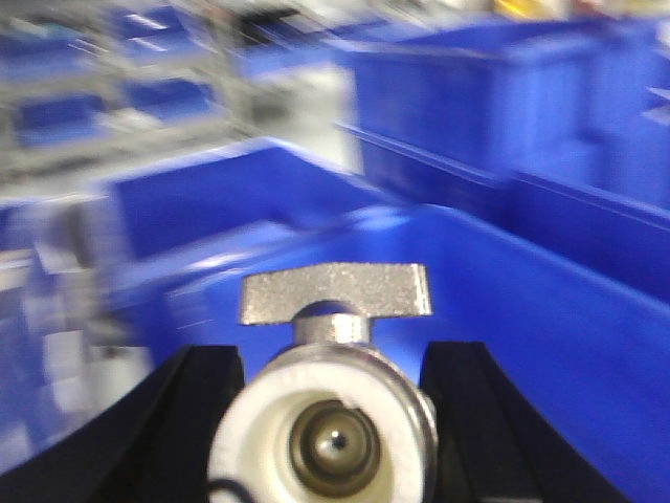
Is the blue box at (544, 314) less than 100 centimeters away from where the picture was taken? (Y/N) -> Y
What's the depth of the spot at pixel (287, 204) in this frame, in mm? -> It's about 989 millimeters away.
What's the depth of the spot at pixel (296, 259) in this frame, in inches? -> Around 21.8 inches.
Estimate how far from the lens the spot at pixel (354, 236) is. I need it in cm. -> Maybe 59.2 centimeters.
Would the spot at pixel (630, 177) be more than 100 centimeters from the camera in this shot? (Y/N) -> N
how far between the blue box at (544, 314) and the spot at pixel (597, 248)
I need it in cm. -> I get 15.5 centimeters.
